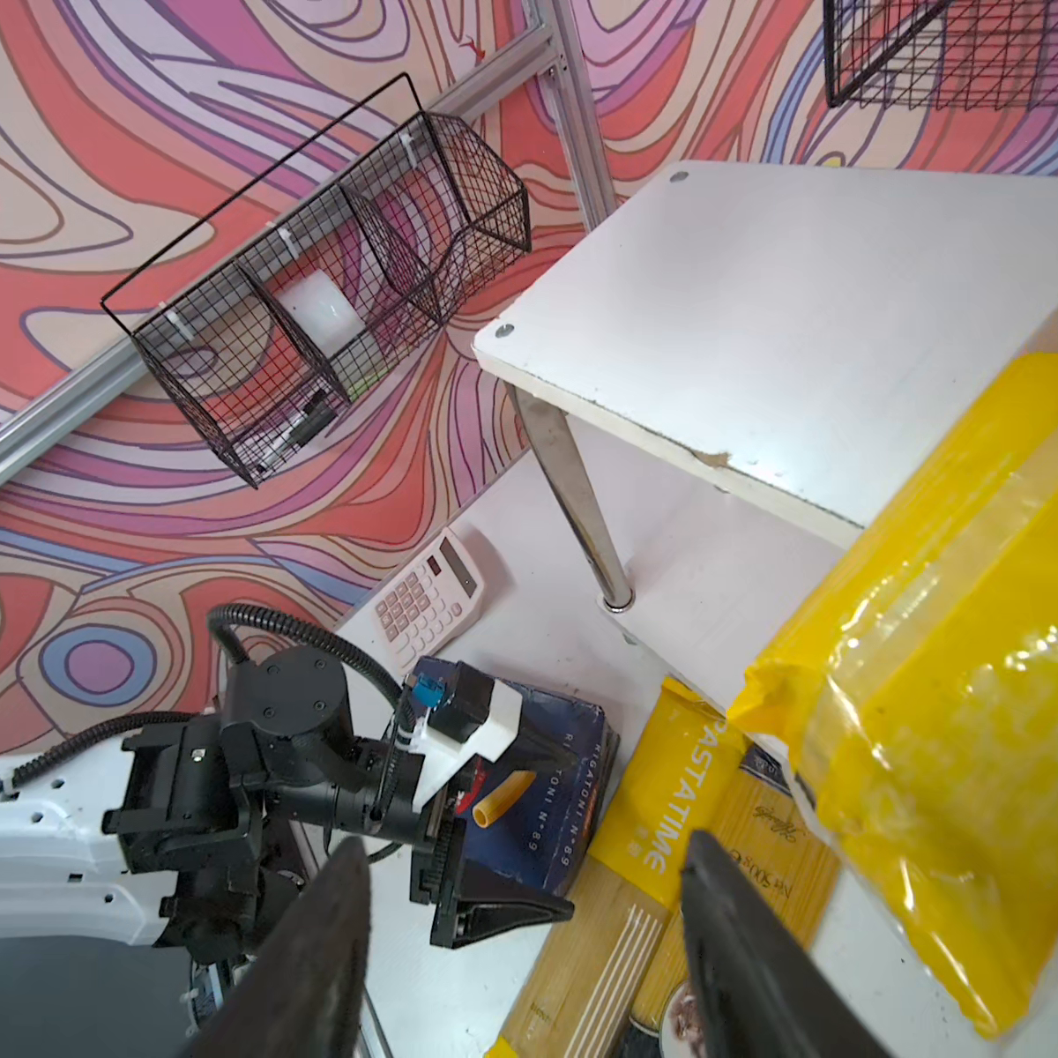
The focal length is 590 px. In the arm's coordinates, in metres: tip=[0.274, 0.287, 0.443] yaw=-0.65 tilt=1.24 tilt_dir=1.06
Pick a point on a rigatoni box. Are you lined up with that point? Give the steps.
Rigatoni box: at (546, 787)
Spot straight below the gripper: (626, 957)
Gap right in the picture ≈ -0.110 m
Gap up in the picture ≈ 0.153 m
Picture right, in the arm's axes = (cos(yaw), sin(yaw)) = (cos(-0.65), sin(-0.65)) = (0.796, -0.605)
Picture up, in the arm's axes = (-sin(yaw), cos(yaw)) = (0.605, 0.796)
Move = gap right * picture right + gap up * picture up = -0.110 * (0.796, -0.605) + 0.153 * (0.605, 0.796) = (0.005, 0.188) m
Target = tip + move = (0.274, 0.287) + (0.005, 0.188) = (0.279, 0.475) m
Length of the move = sqrt(0.005^2 + 0.188^2) = 0.188 m
Lined up (within 0.02 m)? 0.188 >= 0.02, so no
